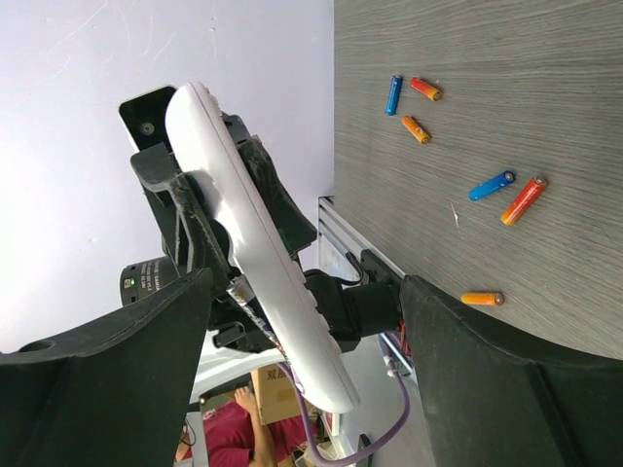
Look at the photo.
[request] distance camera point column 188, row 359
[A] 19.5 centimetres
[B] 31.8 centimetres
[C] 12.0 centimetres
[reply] [C]
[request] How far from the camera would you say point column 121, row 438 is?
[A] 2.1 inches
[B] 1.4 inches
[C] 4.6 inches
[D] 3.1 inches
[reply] [D]
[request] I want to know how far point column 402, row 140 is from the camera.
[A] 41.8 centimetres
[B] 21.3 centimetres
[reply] [A]
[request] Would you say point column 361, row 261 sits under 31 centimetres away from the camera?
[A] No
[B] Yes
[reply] [A]
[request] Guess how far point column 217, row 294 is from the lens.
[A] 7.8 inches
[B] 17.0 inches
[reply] [A]
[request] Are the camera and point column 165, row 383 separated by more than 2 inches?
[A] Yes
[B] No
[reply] [A]
